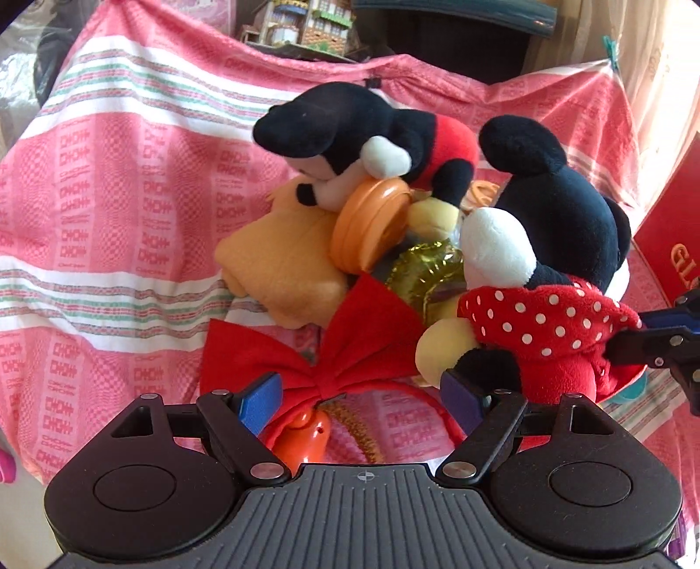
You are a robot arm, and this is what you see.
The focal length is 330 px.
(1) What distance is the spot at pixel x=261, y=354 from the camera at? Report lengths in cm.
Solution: Approximately 20.2 centimeters.
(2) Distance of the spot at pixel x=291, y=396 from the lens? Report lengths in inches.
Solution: That's 7.8 inches.
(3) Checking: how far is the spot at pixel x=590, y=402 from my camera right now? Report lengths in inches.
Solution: The camera is 3.1 inches from the spot at pixel x=590, y=402.
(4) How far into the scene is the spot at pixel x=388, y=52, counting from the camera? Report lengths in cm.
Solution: I'd estimate 50.5 centimeters.
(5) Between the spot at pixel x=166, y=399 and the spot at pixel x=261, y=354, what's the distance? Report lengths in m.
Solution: Around 0.130 meters, point to point.
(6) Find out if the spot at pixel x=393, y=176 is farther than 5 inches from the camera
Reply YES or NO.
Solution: YES
